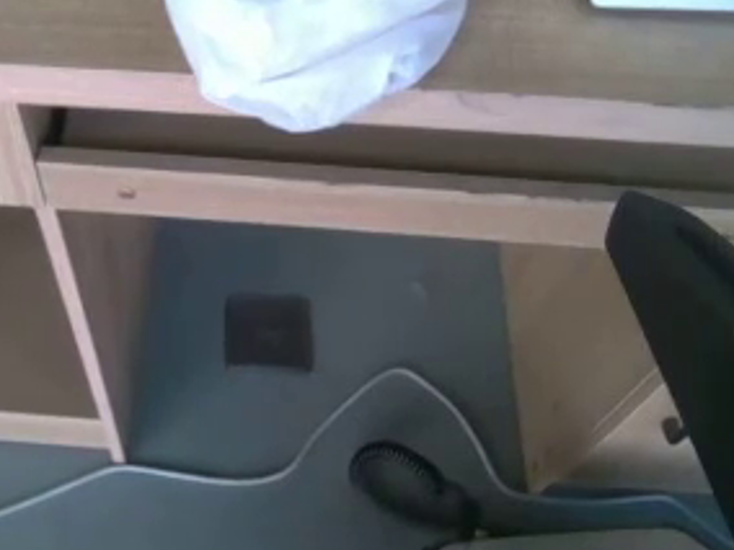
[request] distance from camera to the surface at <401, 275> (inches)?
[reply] 48.3 inches
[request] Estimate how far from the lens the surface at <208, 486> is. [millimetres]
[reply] 1028 millimetres
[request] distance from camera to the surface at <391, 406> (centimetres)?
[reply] 112.4 centimetres
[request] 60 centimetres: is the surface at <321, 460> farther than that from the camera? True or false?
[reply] true
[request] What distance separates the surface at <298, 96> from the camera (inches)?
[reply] 15.8 inches
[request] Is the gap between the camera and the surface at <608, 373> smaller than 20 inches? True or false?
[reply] false
